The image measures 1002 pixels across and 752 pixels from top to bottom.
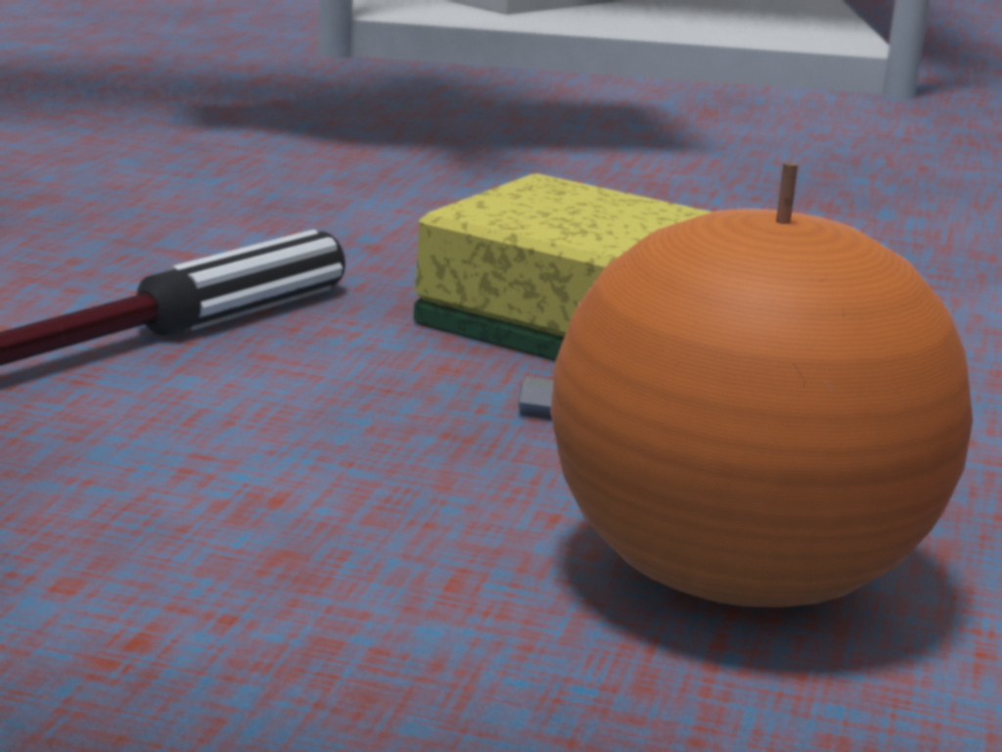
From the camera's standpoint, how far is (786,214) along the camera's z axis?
328mm

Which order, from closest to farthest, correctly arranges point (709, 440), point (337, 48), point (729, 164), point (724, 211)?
point (709, 440), point (724, 211), point (729, 164), point (337, 48)

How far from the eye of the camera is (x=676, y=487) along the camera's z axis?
31.2 centimetres

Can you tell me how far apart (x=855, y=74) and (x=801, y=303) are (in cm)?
48.1

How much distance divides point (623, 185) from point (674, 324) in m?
0.301

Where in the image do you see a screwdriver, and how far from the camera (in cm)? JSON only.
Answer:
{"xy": [195, 295], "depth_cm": 44.6}

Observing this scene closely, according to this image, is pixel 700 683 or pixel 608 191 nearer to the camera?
pixel 700 683

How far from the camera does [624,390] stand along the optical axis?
0.315 meters

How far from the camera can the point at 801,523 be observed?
12.21 inches

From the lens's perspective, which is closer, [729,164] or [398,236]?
[398,236]

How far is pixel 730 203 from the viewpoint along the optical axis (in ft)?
1.965

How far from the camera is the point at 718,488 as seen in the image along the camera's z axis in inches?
12.16

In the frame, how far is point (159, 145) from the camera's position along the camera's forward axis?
0.613m

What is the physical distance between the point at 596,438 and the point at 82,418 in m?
0.128

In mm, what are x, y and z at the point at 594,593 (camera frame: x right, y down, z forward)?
(16, 38, 343)

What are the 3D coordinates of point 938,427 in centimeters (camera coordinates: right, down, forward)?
(7.1, 0.8, 31.6)

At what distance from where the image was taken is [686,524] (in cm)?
31.4

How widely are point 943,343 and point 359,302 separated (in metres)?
0.195
